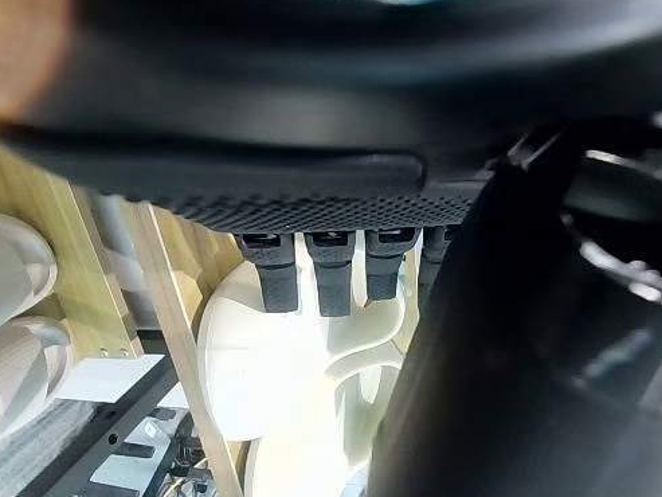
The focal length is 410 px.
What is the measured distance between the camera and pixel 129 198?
7.6 centimetres

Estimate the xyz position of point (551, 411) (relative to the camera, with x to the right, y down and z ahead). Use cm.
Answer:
(2.8, 2.1, 5.0)

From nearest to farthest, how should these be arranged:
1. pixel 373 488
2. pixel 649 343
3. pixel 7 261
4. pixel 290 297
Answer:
pixel 649 343
pixel 373 488
pixel 290 297
pixel 7 261

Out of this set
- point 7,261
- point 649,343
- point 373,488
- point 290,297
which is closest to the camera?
point 649,343

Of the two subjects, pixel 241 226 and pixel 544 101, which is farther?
pixel 241 226

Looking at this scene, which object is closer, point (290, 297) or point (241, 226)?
point (241, 226)

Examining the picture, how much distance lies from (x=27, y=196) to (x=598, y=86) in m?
0.450

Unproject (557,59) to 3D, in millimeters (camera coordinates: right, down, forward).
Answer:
(27, -22, 48)

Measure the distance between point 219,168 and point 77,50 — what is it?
0.023 m

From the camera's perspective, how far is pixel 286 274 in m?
0.138

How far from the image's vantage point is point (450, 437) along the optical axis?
0.059 meters

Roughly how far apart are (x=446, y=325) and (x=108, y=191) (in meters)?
0.062

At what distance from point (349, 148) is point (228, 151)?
0.019 metres

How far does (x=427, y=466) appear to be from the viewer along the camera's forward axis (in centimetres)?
6.2

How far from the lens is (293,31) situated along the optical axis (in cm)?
4.9

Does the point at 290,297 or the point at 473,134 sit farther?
the point at 290,297

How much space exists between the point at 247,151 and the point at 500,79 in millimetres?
37

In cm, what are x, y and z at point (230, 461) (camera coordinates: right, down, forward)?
(-6.3, 13.4, 25.3)

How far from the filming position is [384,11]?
46mm

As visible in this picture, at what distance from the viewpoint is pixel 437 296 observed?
64 mm

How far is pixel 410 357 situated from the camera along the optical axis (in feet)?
0.223

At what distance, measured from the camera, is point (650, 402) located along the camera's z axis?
0.153ft
